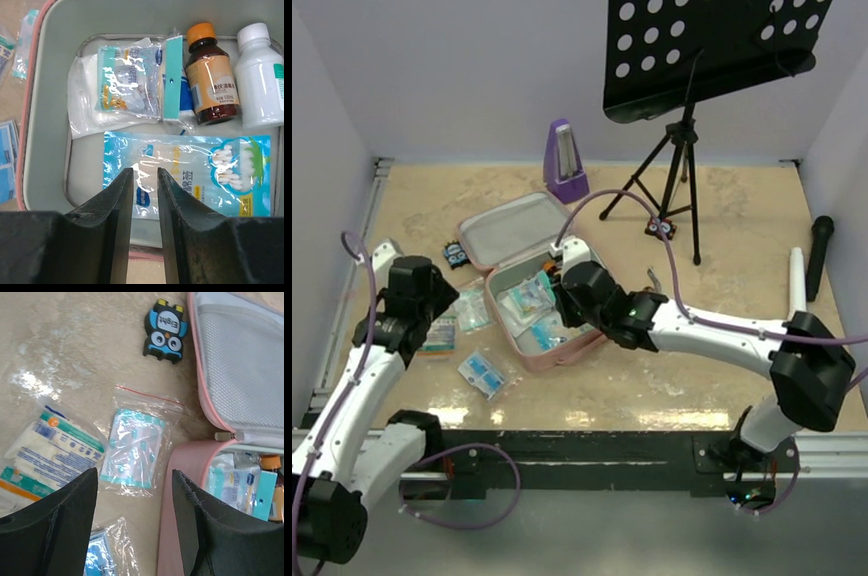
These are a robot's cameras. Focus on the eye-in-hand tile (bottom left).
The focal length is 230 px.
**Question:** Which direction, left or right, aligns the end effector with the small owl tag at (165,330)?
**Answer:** right

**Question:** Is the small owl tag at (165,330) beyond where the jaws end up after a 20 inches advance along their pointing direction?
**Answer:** no

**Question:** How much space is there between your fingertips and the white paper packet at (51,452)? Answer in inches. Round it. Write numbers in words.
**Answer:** five inches

